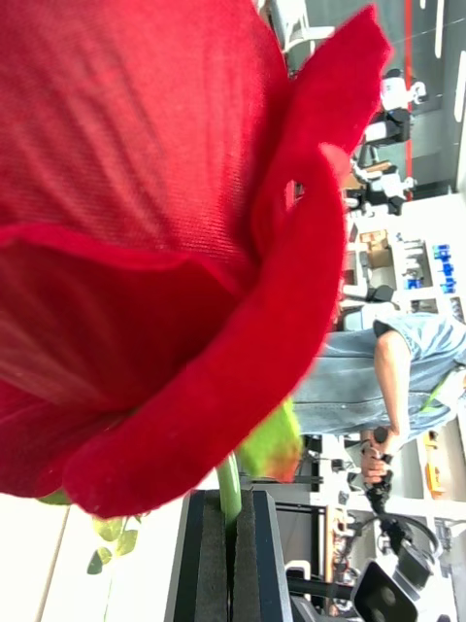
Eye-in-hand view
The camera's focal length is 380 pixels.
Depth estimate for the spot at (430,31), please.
4.32 metres
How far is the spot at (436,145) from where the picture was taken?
5.14 metres
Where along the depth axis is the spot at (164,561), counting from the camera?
0.69 metres
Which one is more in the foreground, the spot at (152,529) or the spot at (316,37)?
the spot at (152,529)
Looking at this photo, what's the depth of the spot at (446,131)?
4.98 metres
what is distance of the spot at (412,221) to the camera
5.39 metres
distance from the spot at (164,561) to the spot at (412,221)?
5.70 metres
